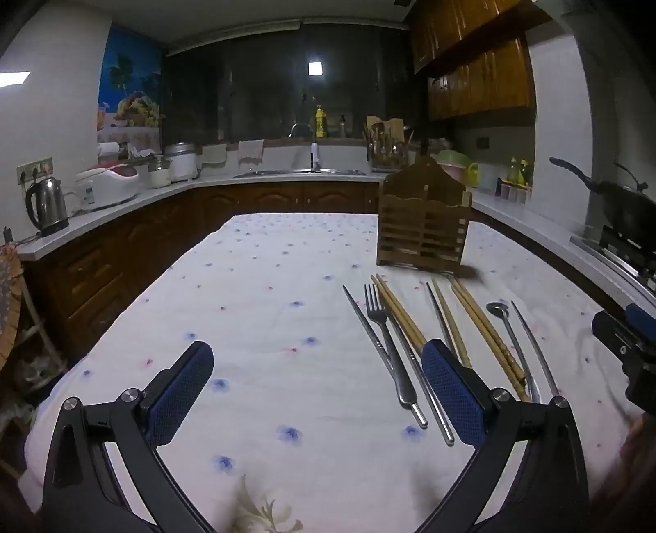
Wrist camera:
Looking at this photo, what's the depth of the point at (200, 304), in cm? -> About 30 cm
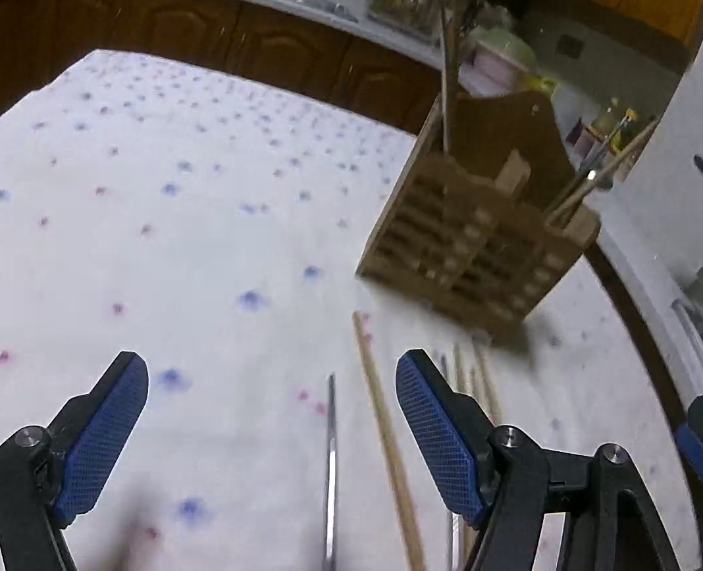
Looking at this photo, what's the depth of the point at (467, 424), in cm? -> About 9 cm
